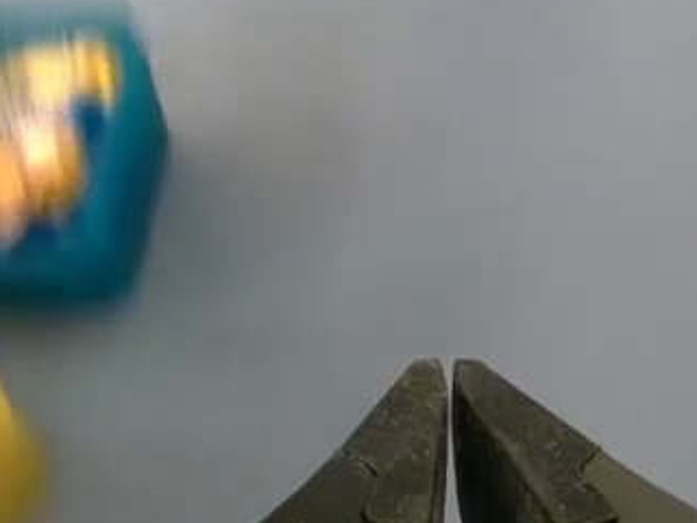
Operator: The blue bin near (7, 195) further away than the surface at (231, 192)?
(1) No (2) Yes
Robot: (1) No
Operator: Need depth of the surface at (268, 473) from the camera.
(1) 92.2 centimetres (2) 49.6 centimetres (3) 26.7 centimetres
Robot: (3) 26.7 centimetres
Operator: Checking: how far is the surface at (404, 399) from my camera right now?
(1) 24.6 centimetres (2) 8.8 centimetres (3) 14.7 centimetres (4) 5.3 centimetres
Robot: (2) 8.8 centimetres
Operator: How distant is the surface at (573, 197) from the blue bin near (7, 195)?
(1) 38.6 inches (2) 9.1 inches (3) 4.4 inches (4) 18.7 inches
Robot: (2) 9.1 inches
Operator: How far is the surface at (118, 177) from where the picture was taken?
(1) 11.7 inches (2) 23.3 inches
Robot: (1) 11.7 inches
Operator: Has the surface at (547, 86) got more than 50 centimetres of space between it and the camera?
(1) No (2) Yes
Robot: (1) No
